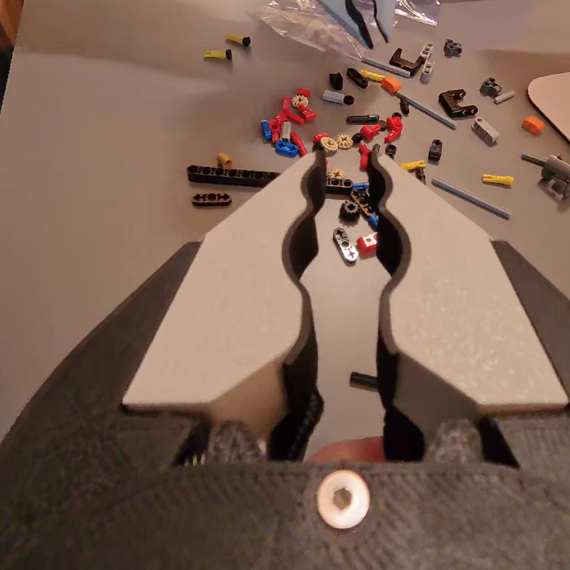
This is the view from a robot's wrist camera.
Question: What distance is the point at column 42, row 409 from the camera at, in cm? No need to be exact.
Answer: 7

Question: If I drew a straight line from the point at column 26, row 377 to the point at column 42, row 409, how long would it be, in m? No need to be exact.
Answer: 0.17

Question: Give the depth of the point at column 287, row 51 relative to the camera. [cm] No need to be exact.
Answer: 34

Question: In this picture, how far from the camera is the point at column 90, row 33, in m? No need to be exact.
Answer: 0.34

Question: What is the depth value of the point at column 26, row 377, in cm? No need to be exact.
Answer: 23

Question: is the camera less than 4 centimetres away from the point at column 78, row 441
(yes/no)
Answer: no

